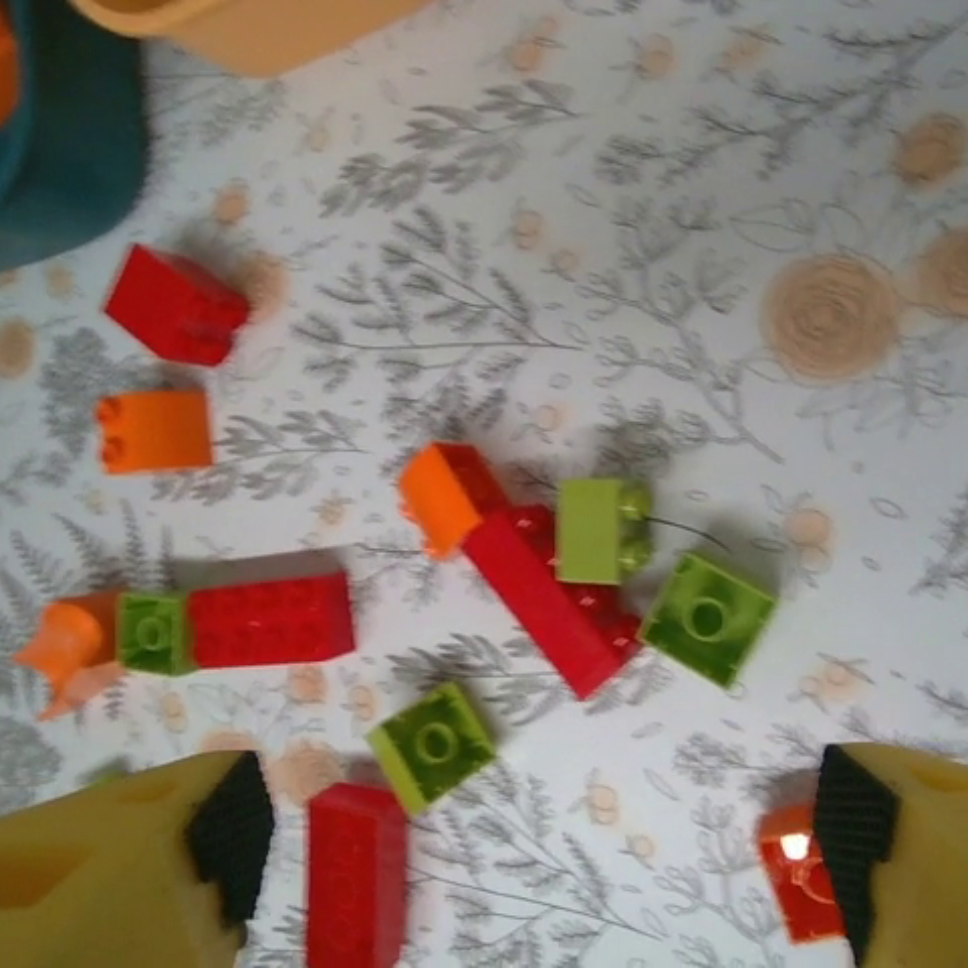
The breadth of the green lego @ (704, 620) is about 3 centimeters.
The Euclidean distance from the green lego @ (704, 620) to the orange tub @ (261, 39) measures 26 centimeters.
The depth of the green lego @ (704, 620) is 24 centimeters.
